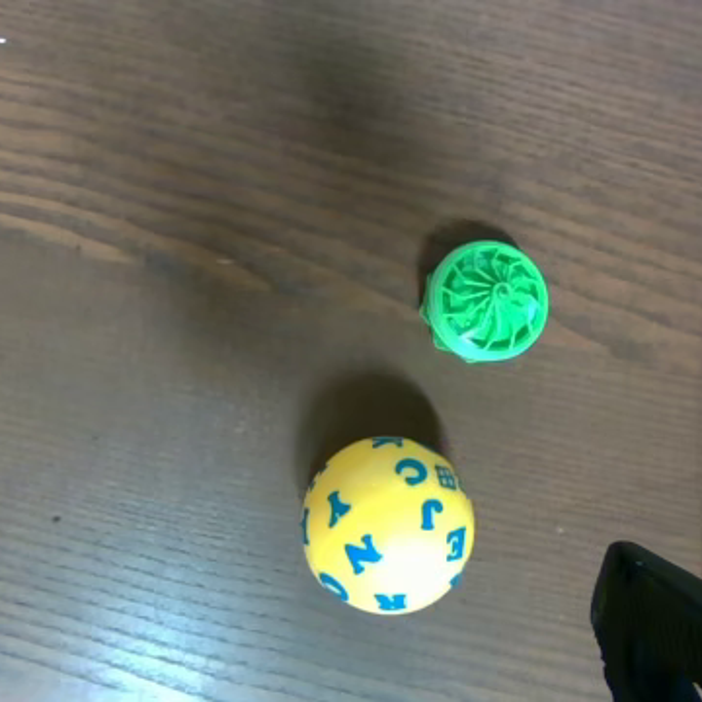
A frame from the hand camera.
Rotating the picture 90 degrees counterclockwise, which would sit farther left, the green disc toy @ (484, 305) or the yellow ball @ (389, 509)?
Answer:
the green disc toy
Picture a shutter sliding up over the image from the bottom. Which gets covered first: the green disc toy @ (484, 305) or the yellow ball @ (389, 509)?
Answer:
the yellow ball
